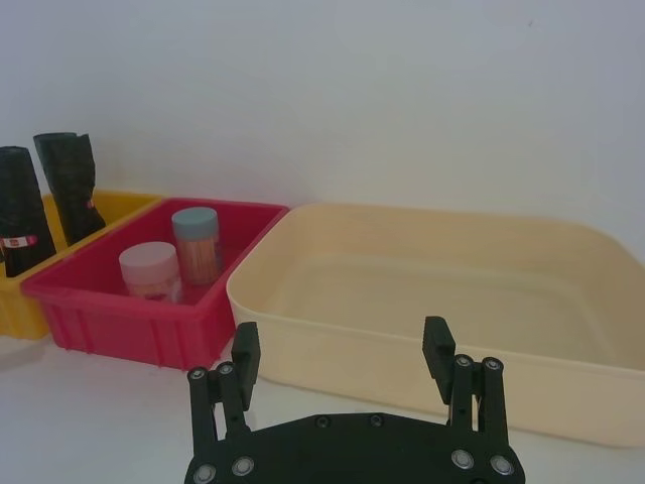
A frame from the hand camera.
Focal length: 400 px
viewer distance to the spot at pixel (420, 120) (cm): 45.1
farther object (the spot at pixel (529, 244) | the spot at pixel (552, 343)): spot at pixel (529, 244)
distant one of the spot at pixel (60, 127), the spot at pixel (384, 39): spot at pixel (60, 127)
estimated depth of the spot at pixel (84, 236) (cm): 49.9
